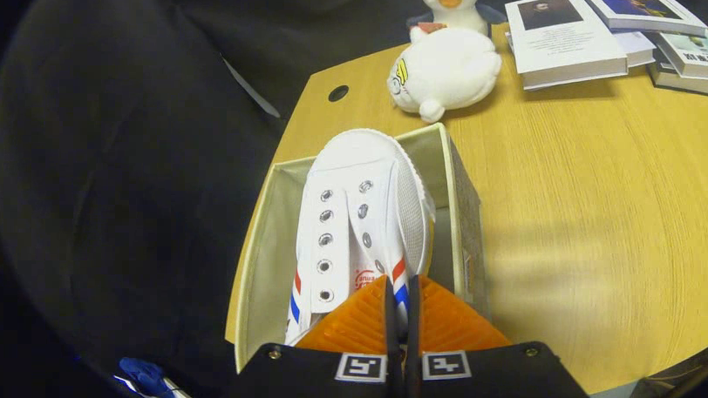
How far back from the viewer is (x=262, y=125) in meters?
1.033

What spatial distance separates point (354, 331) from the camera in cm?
10.0

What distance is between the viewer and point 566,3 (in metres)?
0.294

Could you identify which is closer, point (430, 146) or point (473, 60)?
point (430, 146)

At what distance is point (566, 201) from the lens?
27.9 cm

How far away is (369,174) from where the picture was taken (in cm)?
17.4

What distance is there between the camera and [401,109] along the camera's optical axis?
505mm

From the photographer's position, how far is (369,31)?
661 mm

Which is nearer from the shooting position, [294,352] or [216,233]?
[294,352]

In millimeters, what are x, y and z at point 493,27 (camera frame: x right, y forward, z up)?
(292, 463, 430)

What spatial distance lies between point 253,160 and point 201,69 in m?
0.431

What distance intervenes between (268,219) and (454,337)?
0.759 feet

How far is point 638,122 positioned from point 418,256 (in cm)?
39.8

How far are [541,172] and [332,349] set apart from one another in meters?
0.348

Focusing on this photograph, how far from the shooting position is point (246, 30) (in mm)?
711

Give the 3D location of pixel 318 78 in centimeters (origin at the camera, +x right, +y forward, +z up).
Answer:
(-11.3, 75.3, 39.0)
